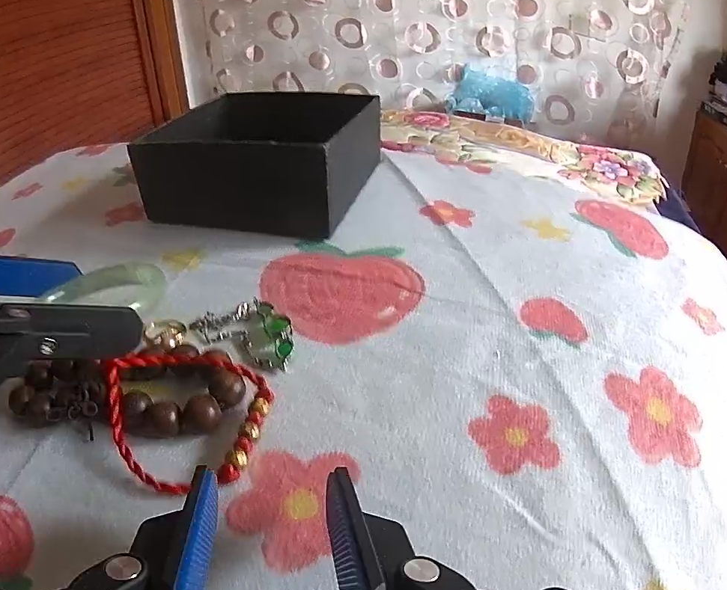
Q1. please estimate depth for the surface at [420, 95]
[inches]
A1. about 78.6 in

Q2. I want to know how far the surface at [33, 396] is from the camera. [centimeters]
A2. about 14.5 cm

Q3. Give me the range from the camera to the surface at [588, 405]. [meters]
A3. about 0.168 m

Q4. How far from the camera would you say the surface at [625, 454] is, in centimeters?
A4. about 15.0 cm

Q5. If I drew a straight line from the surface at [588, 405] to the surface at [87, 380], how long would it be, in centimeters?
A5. about 19.8 cm

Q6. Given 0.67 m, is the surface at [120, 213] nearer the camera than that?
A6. yes

